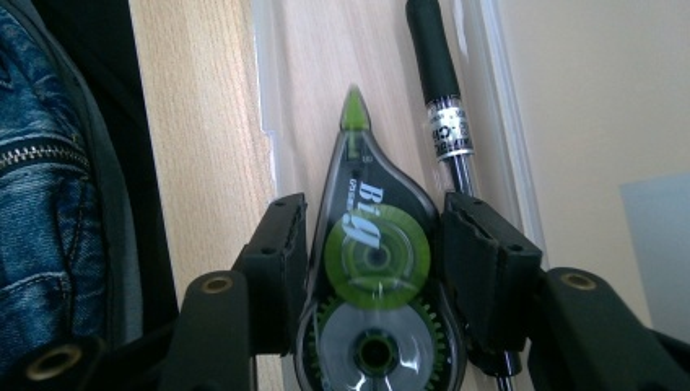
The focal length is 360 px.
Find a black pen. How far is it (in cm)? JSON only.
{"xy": [445, 108], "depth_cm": 11.4}
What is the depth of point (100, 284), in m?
0.163
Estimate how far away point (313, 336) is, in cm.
8.7
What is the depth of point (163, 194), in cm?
12.9
